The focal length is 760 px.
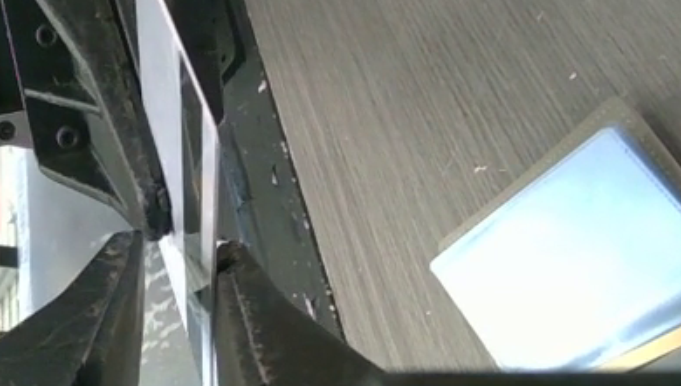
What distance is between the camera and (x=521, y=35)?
0.356 meters

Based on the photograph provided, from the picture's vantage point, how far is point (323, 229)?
17.44 inches

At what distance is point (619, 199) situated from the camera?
284 millimetres

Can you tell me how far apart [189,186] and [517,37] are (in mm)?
246

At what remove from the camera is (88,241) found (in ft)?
2.326

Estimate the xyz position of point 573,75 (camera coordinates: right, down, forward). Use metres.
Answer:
(0.094, -0.049, 0.333)

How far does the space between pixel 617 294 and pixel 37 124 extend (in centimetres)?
20.9

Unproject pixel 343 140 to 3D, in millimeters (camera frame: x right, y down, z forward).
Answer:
(0, -30, 442)

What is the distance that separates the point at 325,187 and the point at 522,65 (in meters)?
0.139

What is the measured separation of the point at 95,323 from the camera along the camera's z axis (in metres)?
0.094

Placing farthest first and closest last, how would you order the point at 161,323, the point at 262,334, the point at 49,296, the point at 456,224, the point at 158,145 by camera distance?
the point at 49,296, the point at 161,323, the point at 456,224, the point at 158,145, the point at 262,334

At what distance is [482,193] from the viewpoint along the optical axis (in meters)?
0.360

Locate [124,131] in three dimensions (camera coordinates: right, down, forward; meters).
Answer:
(-0.046, -0.013, 0.157)

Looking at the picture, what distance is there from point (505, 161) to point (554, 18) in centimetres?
6.5

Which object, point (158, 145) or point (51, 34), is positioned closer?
point (158, 145)

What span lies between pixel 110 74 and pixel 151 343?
0.446m

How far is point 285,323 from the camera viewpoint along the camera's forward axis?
99 mm

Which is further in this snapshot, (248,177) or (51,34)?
(248,177)

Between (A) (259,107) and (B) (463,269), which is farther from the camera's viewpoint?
(A) (259,107)

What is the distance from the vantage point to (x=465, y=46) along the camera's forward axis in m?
0.381

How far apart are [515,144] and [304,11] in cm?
19.7

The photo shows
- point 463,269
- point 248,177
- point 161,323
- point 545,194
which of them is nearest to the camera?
point 545,194

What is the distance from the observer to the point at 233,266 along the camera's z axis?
122 mm
